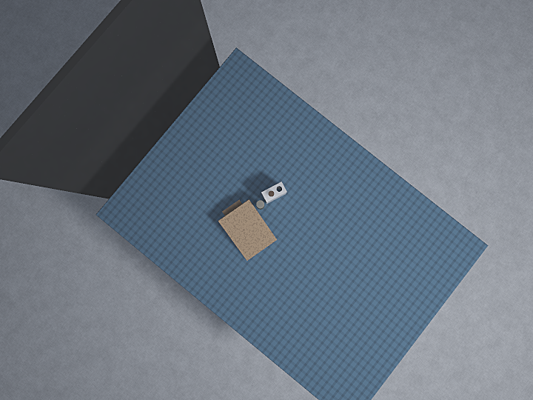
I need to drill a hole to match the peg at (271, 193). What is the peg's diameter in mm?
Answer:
17
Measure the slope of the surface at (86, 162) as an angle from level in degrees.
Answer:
90
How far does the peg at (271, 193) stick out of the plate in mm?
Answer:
10
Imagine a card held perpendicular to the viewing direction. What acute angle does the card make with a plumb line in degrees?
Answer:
86
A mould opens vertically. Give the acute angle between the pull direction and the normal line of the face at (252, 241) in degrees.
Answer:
16
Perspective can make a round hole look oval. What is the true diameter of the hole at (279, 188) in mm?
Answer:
17
